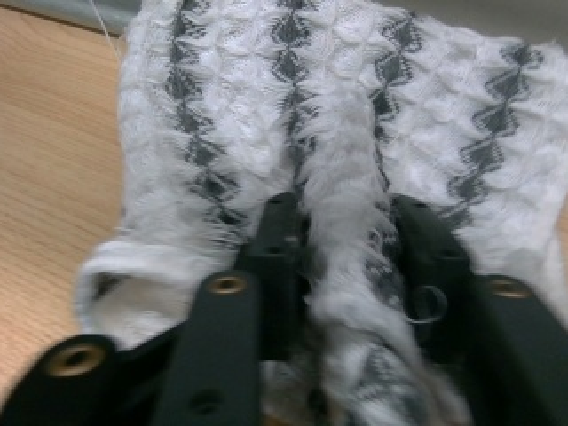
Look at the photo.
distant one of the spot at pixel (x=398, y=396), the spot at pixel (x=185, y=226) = The spot at pixel (x=185, y=226).
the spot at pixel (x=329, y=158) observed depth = 99 mm.
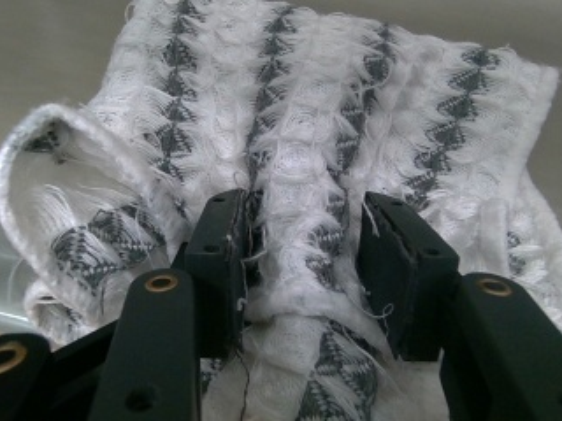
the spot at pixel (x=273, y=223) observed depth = 95 mm.
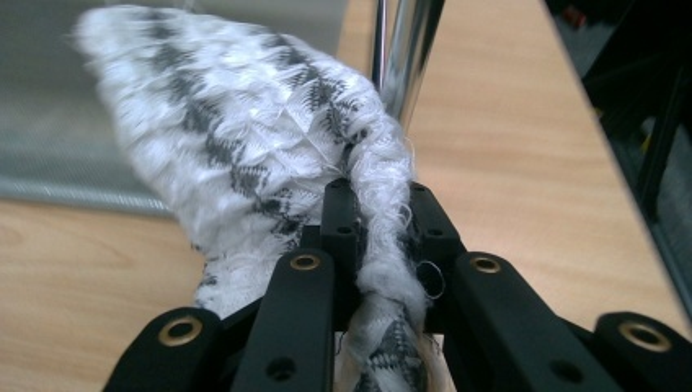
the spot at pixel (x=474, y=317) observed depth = 62 mm.
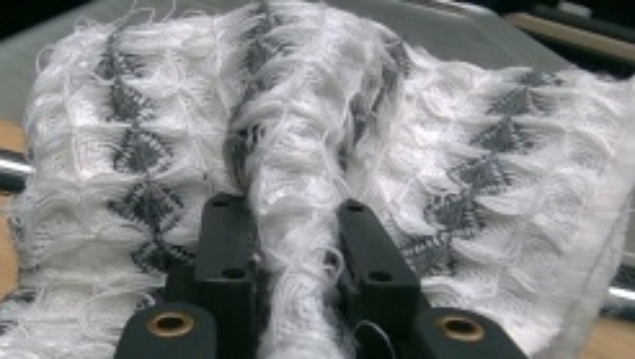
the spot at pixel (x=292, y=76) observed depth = 118 mm.
